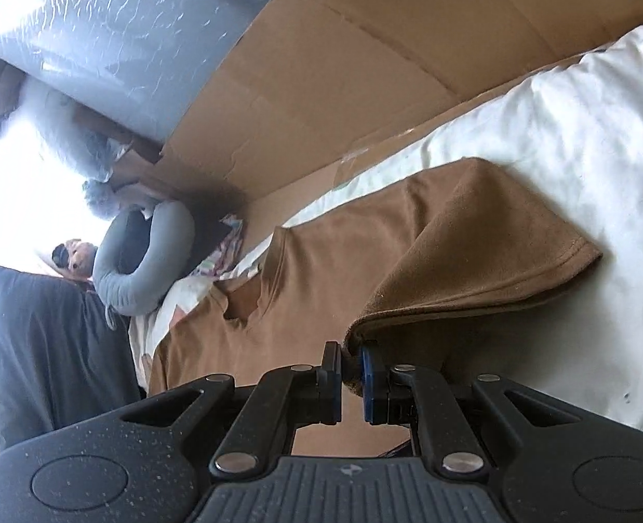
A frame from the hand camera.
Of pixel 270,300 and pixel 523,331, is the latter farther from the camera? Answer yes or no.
no
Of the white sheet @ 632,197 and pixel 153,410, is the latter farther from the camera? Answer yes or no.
no
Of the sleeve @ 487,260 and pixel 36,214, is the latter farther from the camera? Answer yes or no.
yes
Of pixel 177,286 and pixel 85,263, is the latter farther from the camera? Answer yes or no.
yes
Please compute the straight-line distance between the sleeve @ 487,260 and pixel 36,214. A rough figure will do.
roughly 102 cm
